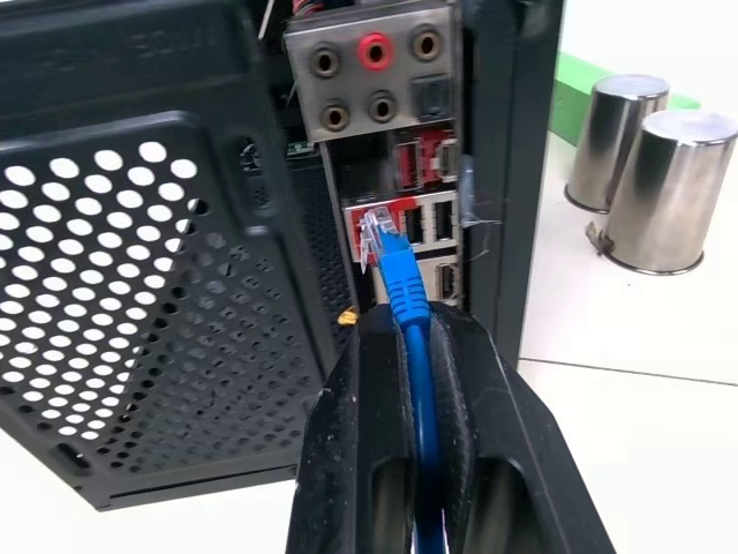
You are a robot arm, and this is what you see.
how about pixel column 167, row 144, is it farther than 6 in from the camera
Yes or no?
no

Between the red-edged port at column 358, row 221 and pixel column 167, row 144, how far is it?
Around 2.1 in, point to point.

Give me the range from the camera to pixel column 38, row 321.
Maybe 5.3 in.

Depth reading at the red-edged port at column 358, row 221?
I'd say 5.1 in.

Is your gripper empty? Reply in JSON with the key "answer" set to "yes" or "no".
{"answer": "no"}

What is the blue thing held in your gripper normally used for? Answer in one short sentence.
It is used to connect a computer or other device to a wired network.

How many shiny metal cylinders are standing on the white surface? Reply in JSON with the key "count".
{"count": 2}

